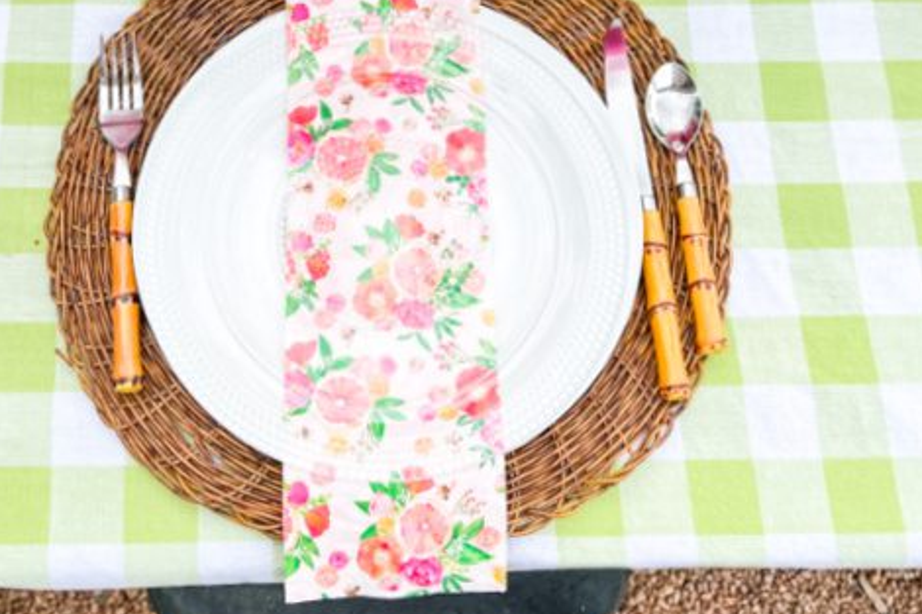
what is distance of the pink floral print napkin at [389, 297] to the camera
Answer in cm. 106 cm
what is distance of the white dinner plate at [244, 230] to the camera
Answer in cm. 107 cm
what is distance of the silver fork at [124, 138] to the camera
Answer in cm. 107 cm
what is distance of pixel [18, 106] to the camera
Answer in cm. 111 cm
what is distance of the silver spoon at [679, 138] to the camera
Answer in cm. 108 cm
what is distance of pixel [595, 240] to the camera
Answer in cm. 106 cm
